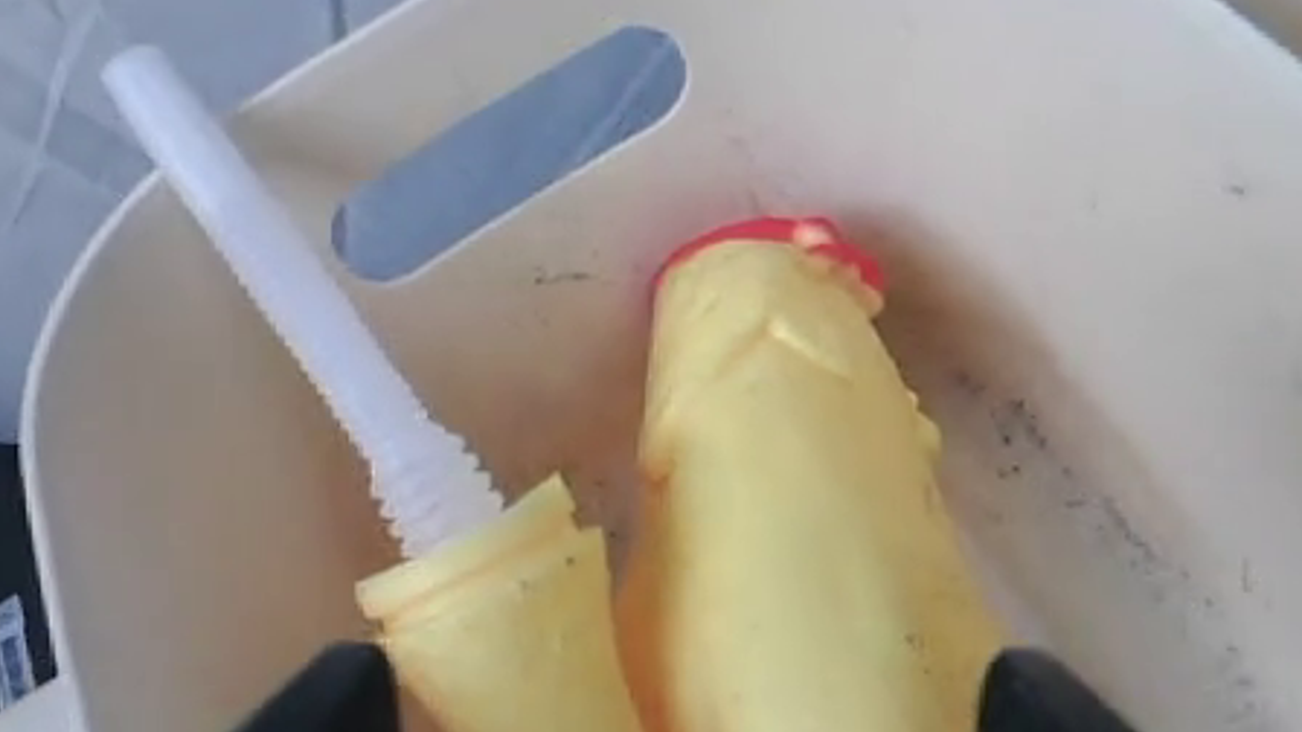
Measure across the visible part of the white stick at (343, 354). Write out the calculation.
Physical span ≈ 9.6 cm
Opposite edges: (144, 47), (459, 532)
Span in the image = √((459 - 144)² + (532 - 47)²) = 578 px
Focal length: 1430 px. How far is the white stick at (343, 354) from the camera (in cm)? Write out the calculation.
Depth = focal length × physical span / span in the image = 1430 × 9.6 / 578 = 23.8 cm
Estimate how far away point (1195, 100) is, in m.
0.208
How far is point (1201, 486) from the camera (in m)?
0.275
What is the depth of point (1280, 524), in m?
0.254
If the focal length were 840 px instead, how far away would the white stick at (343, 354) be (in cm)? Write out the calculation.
Depth = focal length × physical span / span in the image = 840 × 9.6 / 578 = 14.0 cm
